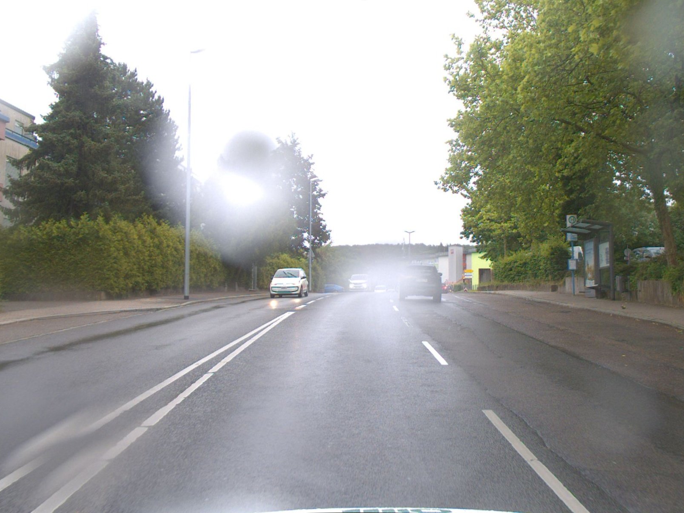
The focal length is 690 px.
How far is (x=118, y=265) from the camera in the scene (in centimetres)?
2623

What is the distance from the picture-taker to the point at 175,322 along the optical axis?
54.3 ft

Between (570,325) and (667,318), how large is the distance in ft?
8.36

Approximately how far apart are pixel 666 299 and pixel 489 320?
780 cm

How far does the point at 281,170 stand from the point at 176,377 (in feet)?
204

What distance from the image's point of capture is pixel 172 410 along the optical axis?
6797 mm

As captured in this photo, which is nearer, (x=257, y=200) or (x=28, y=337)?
(x=28, y=337)

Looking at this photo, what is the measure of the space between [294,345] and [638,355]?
18.6 feet

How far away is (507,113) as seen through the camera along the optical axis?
20862mm

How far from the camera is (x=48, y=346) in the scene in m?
11.8

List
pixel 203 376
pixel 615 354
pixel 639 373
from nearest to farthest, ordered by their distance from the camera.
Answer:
pixel 203 376, pixel 639 373, pixel 615 354

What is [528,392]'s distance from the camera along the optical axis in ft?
26.0

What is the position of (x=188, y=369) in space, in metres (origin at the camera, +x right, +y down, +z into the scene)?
(-2.04, 1.43, 9.23)

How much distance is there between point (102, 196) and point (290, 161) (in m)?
44.0

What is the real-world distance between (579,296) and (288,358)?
20.6m

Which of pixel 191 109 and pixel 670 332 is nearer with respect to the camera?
pixel 670 332

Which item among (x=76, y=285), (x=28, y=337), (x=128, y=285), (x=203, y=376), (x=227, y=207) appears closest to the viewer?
(x=203, y=376)

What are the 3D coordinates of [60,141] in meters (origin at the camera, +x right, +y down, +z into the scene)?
(-11.24, -4.39, 27.92)

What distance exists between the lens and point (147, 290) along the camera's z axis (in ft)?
101

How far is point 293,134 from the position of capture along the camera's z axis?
70910mm

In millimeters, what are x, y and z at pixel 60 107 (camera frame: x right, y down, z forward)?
(-12091, -6129, 29974)

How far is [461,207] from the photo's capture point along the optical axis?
62.7 m

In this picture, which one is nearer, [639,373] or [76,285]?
[639,373]
